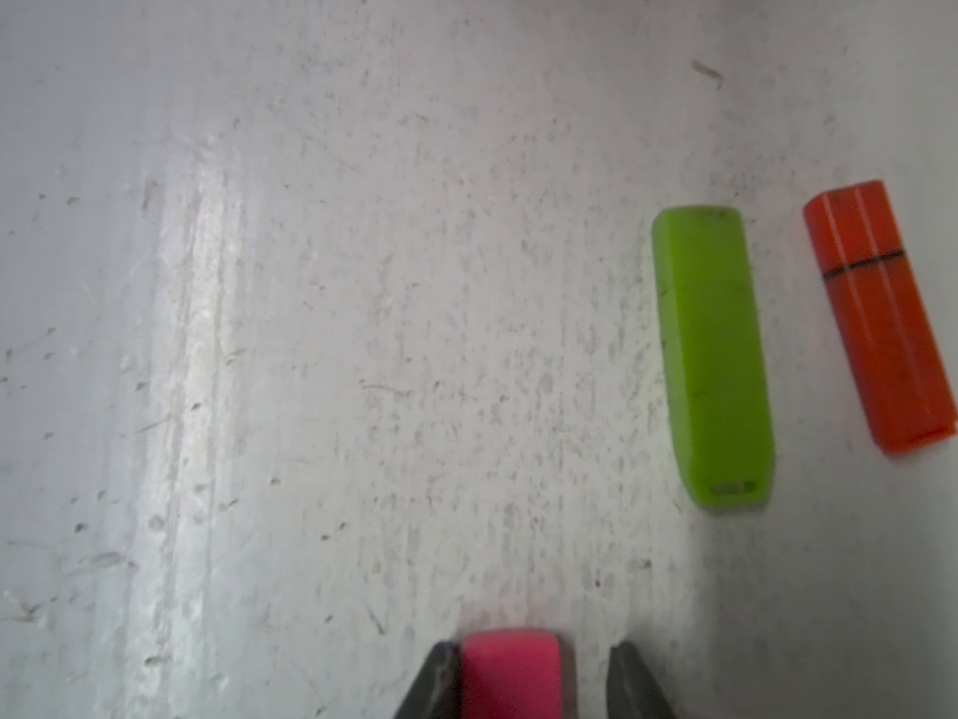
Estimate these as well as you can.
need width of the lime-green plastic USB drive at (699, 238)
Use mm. 20 mm.
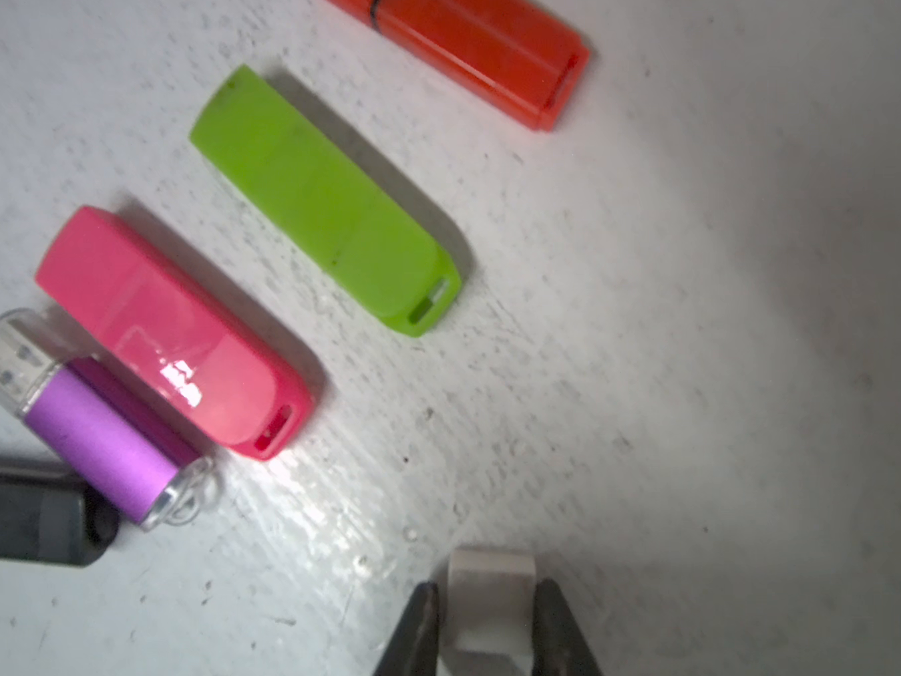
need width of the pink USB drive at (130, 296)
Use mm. 20 mm.
